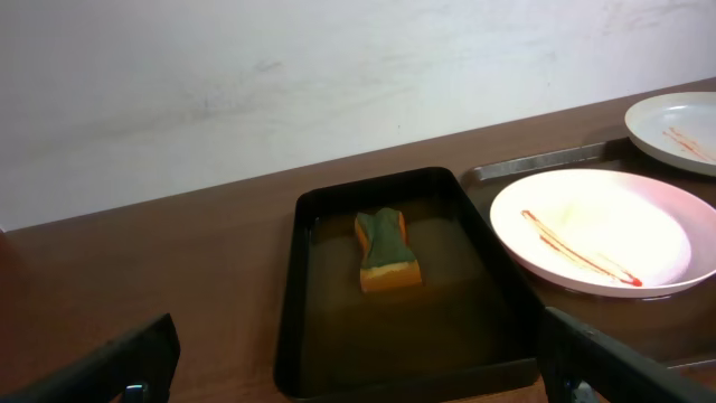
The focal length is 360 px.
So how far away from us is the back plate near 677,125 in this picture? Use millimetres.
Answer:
468
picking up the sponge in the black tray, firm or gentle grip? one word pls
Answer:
Gentle
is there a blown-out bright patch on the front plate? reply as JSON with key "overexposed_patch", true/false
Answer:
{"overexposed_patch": true}
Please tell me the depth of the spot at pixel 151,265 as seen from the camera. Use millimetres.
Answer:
445
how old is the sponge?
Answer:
Can't tell from a photo
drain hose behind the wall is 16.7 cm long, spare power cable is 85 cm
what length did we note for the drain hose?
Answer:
16.7 cm
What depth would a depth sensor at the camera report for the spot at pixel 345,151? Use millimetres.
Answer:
617
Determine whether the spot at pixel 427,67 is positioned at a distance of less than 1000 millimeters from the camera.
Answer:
Yes
